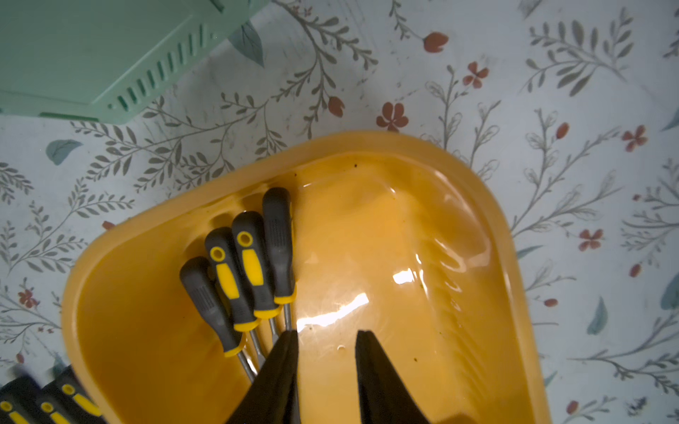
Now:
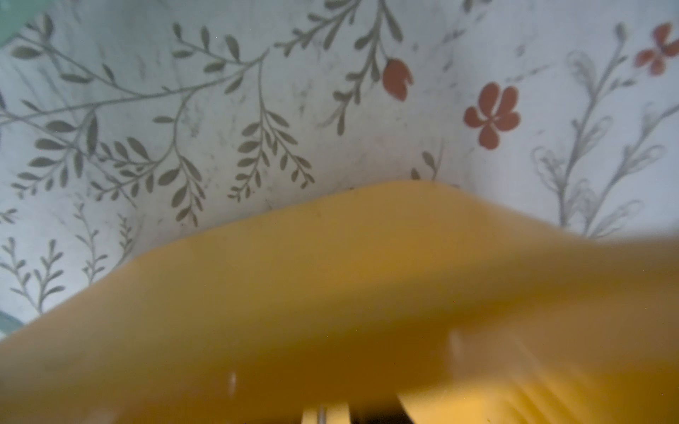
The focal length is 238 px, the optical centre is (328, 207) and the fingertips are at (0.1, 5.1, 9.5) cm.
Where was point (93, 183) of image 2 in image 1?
[176, 180]
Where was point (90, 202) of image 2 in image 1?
[174, 191]
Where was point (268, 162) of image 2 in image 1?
[271, 158]
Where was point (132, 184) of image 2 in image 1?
[198, 178]
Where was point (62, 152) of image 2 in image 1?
[162, 163]
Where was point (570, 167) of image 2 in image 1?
[445, 142]
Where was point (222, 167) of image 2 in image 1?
[246, 163]
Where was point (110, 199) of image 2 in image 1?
[185, 188]
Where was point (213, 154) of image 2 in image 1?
[242, 157]
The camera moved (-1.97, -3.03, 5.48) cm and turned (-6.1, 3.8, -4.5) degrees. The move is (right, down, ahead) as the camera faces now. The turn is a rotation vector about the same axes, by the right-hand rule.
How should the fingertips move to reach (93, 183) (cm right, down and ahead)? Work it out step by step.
Same point in image 1: (176, 180)
Lens distortion: small
With the camera's turn undone = (176, 180) rotated by (6.1, -3.8, 4.5) degrees = (153, 139)
Disparity in x = 153 - 93 = 60 px
Pixels from centre = 153 - 328 = -175 px
Depth = (focal length * move right - pixels from centre * move ahead) / disparity = (238 * (-1.97) - (-175) * 5.48) / 60 = (-468.86 - (-959)) / 60 = 490.14 / 60 = 8.2 cm
Right of the camera = (x - centre x) * depth / focal length = (93 - 328) * 8.2 / 238 = -8.1 cm
Down from the camera = (y - centre y) * depth / focal length = (183 - 207) * 8.2 / 238 = -0.8 cm
Offset = (right, down, depth) - fingertips = (-8.1, -0.8, 8.2) - (0.1, 5.1, 9.5) = (-8.2, -5.9, -1.3) cm
Would closing now pinch that exact spot? no
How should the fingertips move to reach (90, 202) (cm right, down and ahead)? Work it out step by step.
Same point in image 1: (174, 191)
Lens distortion: small
With the camera's turn undone = (174, 191) rotated by (6.1, -3.8, 4.5) degrees = (151, 150)
Disparity in x = 151 - 90 = 61 px
Pixels from centre = 151 - 328 = -177 px
Depth = (focal length * move right - pixels from centre * move ahead) / disparity = (238 * (-1.97) - (-177) * 5.48) / 61 = (-468.86 - (-969.96)) / 61 = 501.1 / 61 = 8.2 cm
Right of the camera = (x - centre x) * depth / focal length = (90 - 328) * 8.2 / 238 = -8.2 cm
Down from the camera = (y - centre y) * depth / focal length = (202 - 207) * 8.2 / 238 = -0.2 cm
Offset = (right, down, depth) - fingertips = (-8.2, -0.2, 8.2) - (0.1, 5.1, 9.5) = (-8.3, -5.3, -1.3) cm
Would closing now pinch that exact spot? no
